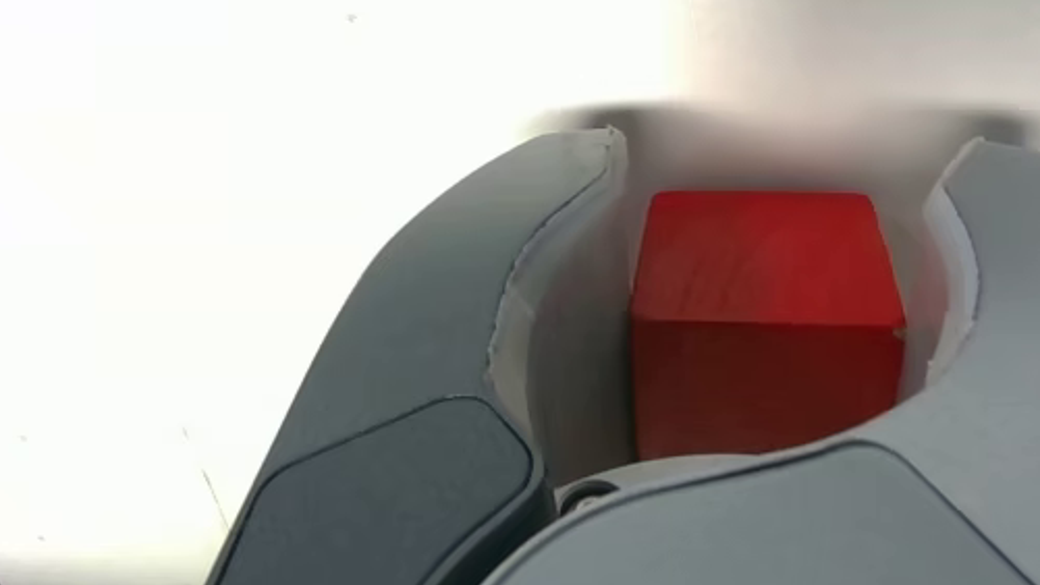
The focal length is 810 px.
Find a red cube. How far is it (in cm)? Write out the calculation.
Pixel: (767, 314)
Edge pixels: (633, 327), (900, 314)
Apparent size = √((900 - 633)² + (327 - 314)²) = 267 px
Real size ≈ 3.9 cm
Distance from the camera = focal length · real size / apparent size = 810 · 3.9 / 267 = 11.8 cm
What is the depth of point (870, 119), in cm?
14.3
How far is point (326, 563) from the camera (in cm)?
6.4
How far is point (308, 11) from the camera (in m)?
0.15
